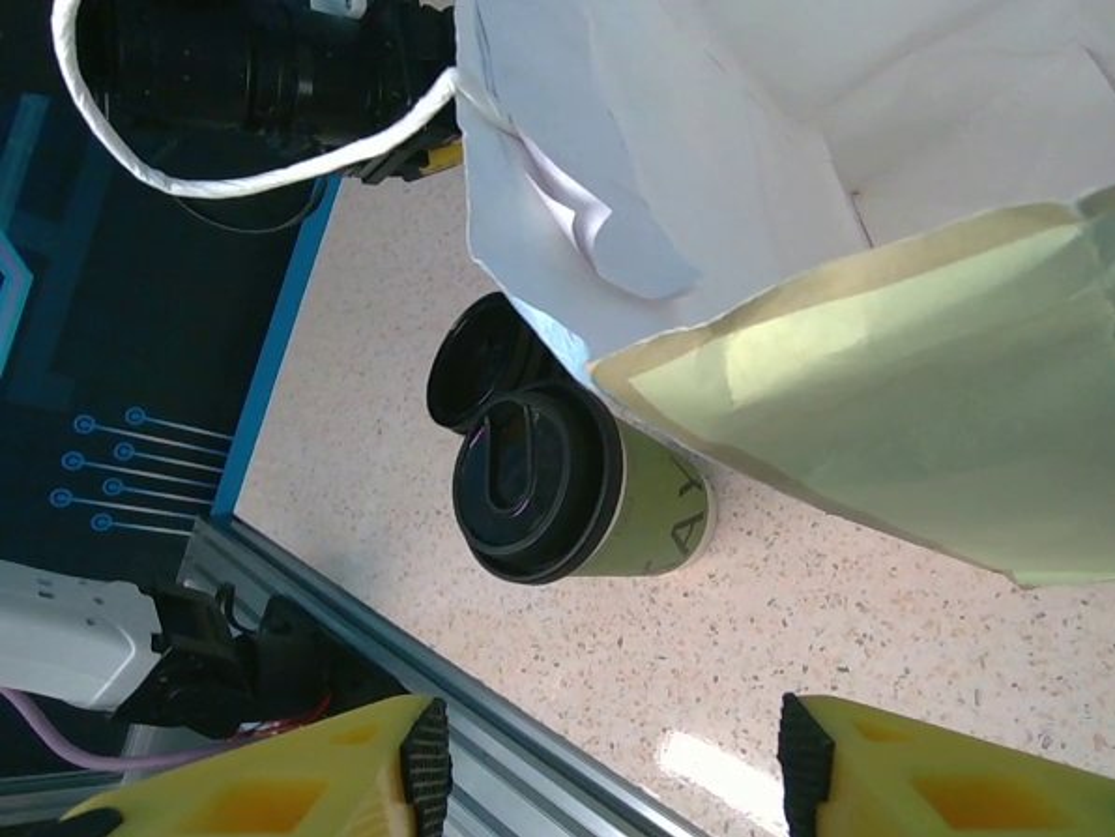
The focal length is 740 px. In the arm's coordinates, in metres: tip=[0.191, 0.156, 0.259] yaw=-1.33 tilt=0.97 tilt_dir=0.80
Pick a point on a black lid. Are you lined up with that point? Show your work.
Black lid: at (537, 476)
Going straight down, the gripper lands at: (1012, 700)
Error right in the picture ≈ -0.137 m
Error up in the picture ≈ 0.089 m
Picture right, in the arm's axes = (cos(yaw), sin(yaw)) = (cos(-1.33), sin(-1.33)) = (0.238, -0.971)
Picture up, in the arm's axes = (-sin(yaw), cos(yaw)) = (0.971, 0.238)
Move = error right × picture right + error up × picture up = -0.137 × (0.238, -0.971) + 0.089 × (0.971, 0.238) = (0.054, 0.154) m
New position = tip + move = (0.191, 0.156) + (0.054, 0.154) = (0.245, 0.310) m
Distance to move = √(0.054² + 0.154²) = 0.163 m
Lined up (within 0.02 m)? 0.163 ≥ 0.02, so no
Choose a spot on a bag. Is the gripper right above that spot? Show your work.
Bag: at (788, 223)
Going straight down, the gripper lands at: (1012, 700)
Error right in the picture ≈ -0.024 m
Error up in the picture ≈ 0.161 m
Picture right, in the arm's axes = (cos(yaw), sin(yaw)) = (cos(-1.33), sin(-1.33)) = (0.238, -0.971)
Picture up, in the arm's axes = (-sin(yaw), cos(yaw)) = (0.971, 0.238)
Move = error right × picture right + error up × picture up = -0.024 × (0.238, -0.971) + 0.161 × (0.971, 0.238) = (0.151, 0.062) m
New position = tip + move = (0.191, 0.156) + (0.151, 0.062) = (0.342, 0.218) m
Distance to move = √(0.151² + 0.062²) = 0.163 m
Lined up (within 0.02 m)? 0.163 ≥ 0.02, so no
